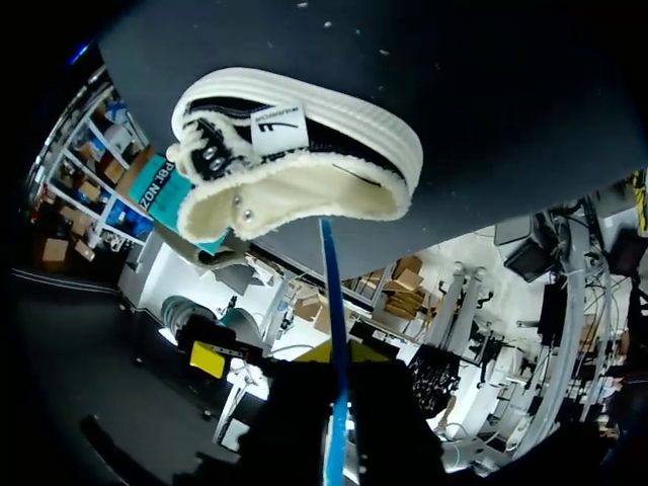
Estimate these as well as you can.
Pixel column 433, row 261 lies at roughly 6.3 feet from the camera.
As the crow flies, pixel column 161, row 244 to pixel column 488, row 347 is 21.1 feet.
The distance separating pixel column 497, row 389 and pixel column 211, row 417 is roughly 18.7 feet.
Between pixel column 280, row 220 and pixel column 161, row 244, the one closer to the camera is pixel column 280, row 220.
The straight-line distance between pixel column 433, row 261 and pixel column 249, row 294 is 9.0 feet.
